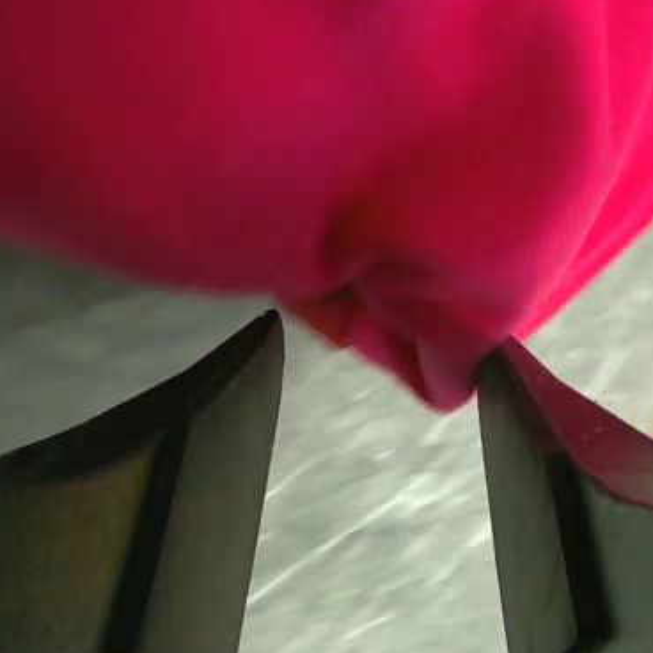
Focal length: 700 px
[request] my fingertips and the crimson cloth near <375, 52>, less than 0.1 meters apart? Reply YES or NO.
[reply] YES.
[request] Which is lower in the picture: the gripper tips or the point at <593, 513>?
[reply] The point at <593, 513>.
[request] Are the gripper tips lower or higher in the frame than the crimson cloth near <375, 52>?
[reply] Lower.
